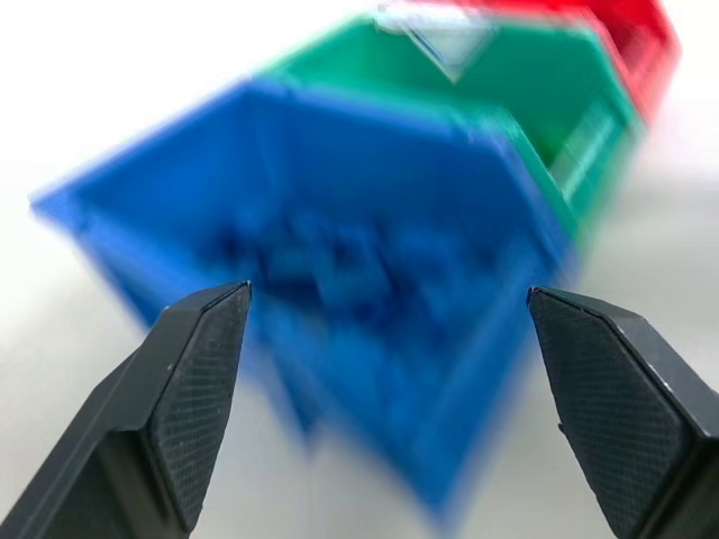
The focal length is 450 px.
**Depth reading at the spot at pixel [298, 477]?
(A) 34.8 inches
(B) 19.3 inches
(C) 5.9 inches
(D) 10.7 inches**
C

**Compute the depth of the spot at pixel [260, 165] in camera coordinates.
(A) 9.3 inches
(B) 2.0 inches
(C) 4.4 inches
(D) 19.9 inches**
A

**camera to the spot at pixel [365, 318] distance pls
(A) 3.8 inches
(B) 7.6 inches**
B

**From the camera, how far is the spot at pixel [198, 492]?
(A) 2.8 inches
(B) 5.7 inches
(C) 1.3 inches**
A

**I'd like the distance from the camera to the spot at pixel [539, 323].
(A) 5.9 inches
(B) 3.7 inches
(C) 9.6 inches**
B

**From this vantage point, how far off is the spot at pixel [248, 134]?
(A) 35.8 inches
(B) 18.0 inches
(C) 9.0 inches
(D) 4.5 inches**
C

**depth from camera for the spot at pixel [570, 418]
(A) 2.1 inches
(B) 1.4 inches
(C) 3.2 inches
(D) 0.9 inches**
C

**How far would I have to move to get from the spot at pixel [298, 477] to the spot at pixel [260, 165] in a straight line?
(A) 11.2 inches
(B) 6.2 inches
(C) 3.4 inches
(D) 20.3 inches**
B

